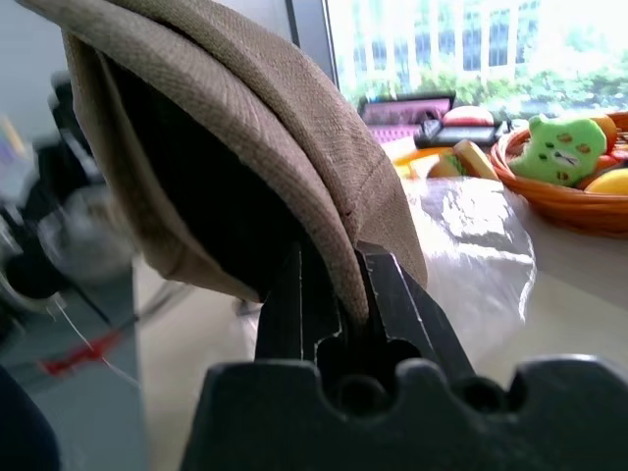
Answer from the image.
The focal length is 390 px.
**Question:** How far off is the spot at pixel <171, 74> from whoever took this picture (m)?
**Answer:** Approx. 0.072 m

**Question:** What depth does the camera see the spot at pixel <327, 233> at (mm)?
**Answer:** Approx. 73 mm

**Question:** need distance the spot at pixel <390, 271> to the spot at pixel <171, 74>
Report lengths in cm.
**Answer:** Approx. 5.7 cm

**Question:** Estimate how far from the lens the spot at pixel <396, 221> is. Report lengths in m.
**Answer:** Approx. 0.144 m

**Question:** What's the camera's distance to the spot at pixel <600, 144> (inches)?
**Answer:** Approx. 15.6 in

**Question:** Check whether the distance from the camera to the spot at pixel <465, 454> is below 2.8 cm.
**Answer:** Nope

